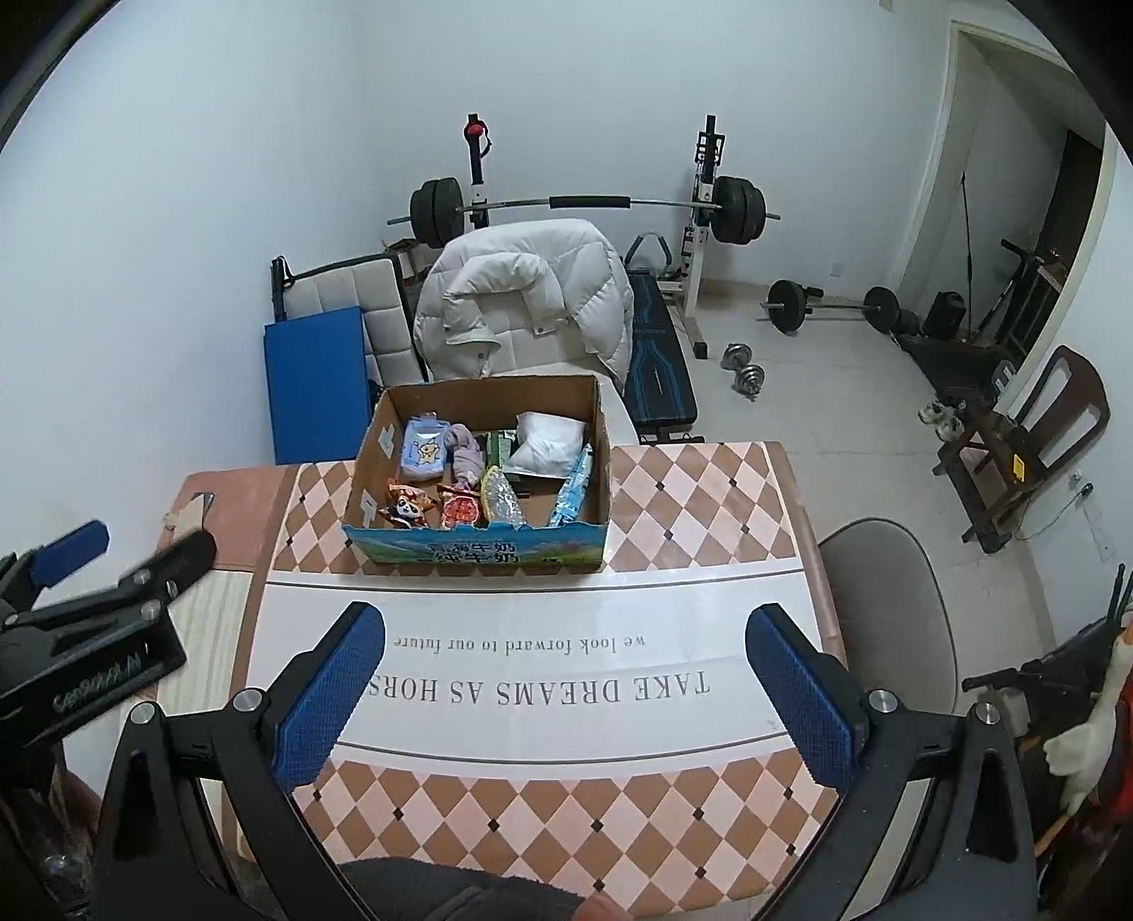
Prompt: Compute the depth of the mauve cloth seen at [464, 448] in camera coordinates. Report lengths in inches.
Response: roughly 25in

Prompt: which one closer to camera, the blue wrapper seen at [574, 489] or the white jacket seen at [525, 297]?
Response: the blue wrapper

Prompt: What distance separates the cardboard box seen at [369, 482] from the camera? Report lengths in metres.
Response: roughly 0.59m

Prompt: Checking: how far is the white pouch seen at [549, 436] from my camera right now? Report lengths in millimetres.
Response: roughly 621mm

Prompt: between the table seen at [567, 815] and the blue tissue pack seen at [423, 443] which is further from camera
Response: the blue tissue pack

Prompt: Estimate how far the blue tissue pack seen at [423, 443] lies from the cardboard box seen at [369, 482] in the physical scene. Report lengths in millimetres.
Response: roughly 113mm

